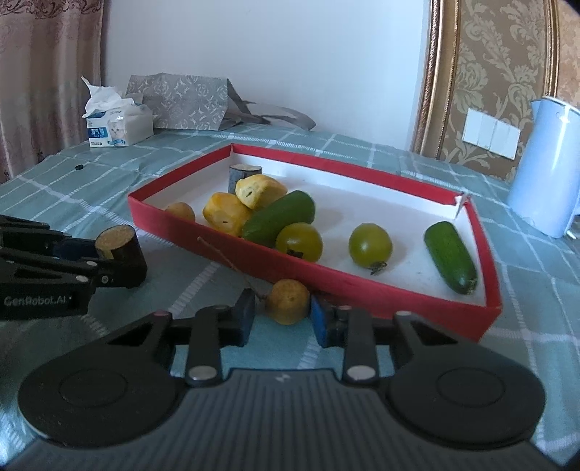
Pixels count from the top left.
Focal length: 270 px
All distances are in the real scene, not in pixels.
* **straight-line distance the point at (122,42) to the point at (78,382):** 1265mm
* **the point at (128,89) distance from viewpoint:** 518mm
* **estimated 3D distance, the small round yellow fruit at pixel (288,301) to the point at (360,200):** 202mm
